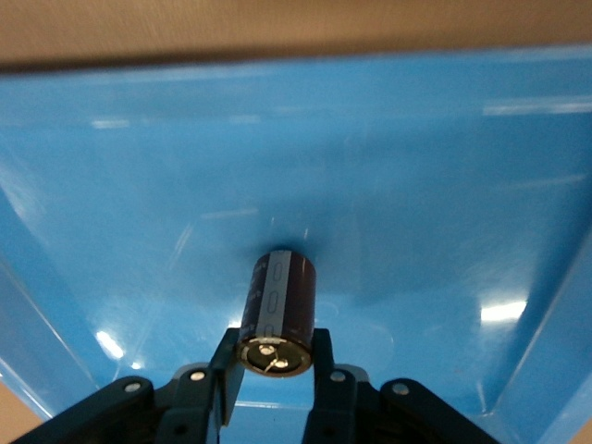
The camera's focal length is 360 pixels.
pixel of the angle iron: Not found.
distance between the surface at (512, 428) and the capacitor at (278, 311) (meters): 0.194
